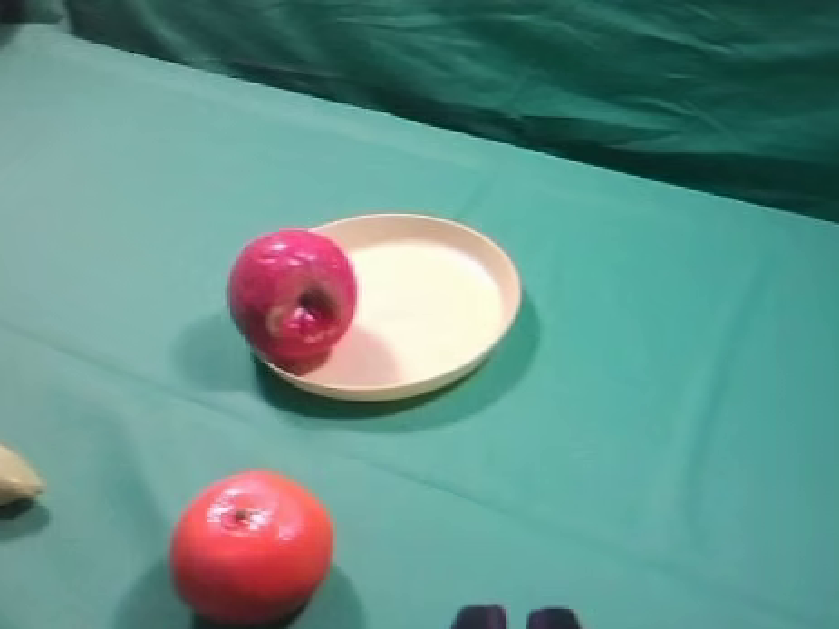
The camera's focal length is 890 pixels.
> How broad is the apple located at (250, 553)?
About 75 mm.
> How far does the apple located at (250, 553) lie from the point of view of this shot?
About 418 mm.
